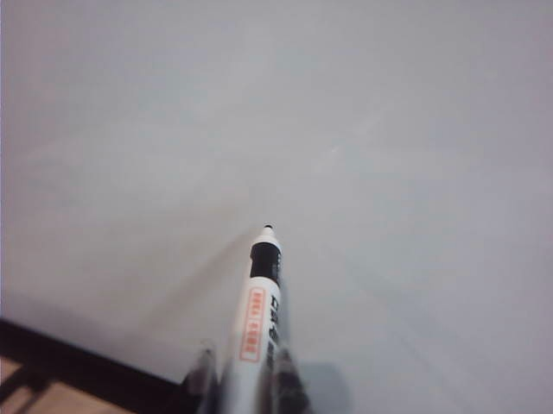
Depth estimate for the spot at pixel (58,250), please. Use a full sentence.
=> The spot at pixel (58,250) lies at roughly 287 millimeters from the camera.
